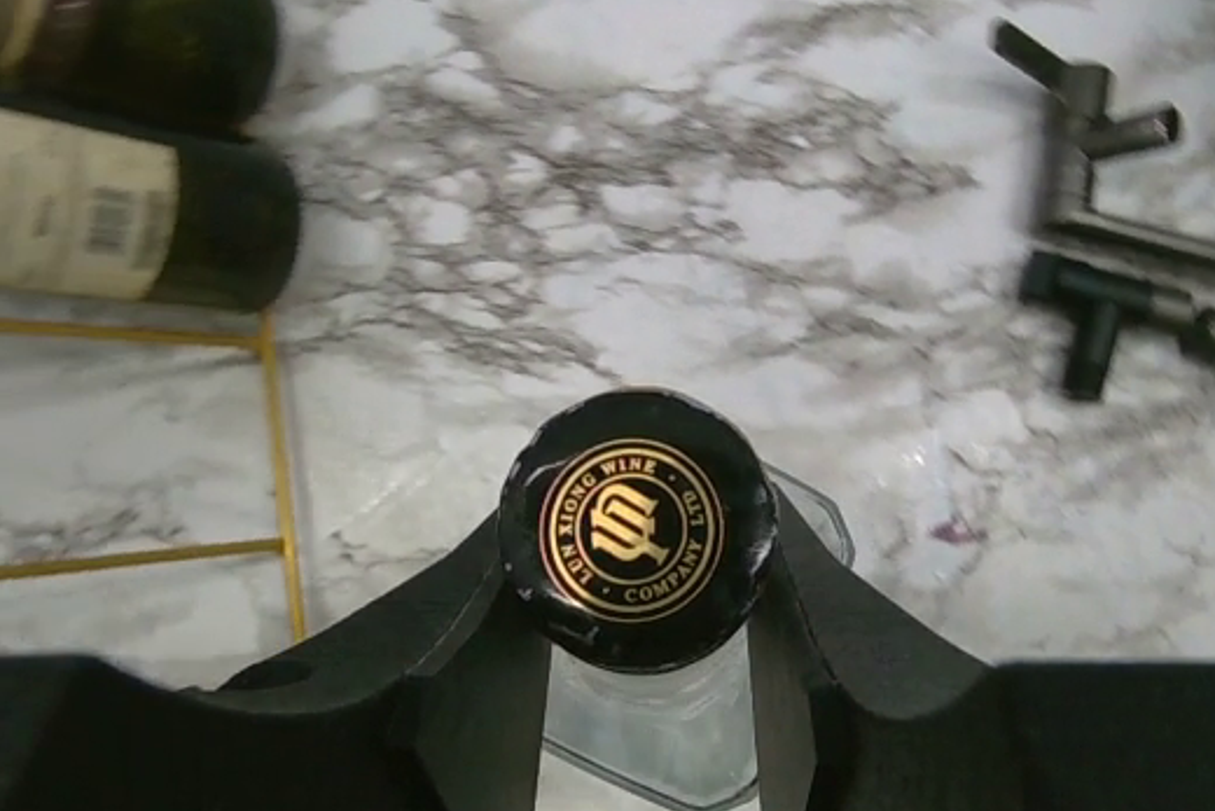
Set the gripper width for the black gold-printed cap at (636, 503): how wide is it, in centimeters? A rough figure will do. Something like 3 centimeters.
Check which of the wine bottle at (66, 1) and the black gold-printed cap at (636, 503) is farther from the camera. My answer is the wine bottle.
